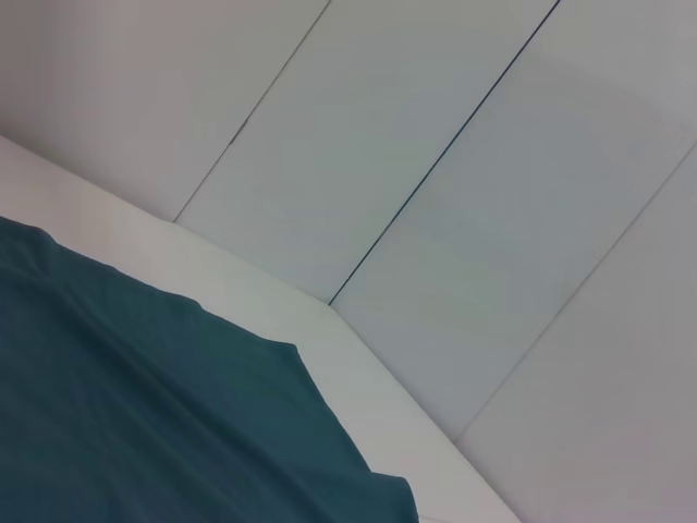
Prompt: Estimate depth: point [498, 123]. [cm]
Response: Point [498, 123] appears at a camera distance of 114.5 cm.

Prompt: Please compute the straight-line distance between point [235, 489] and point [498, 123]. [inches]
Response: Measured in 3D, the distance from point [235, 489] to point [498, 123] is 33.6 in.

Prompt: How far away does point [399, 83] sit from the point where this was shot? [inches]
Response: The camera is separated from point [399, 83] by 42.5 in.

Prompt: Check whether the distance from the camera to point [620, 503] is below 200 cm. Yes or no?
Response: yes

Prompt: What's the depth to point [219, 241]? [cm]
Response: The camera sees point [219, 241] at a depth of 106.6 cm.

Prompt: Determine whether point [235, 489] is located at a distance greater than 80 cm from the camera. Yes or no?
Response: no

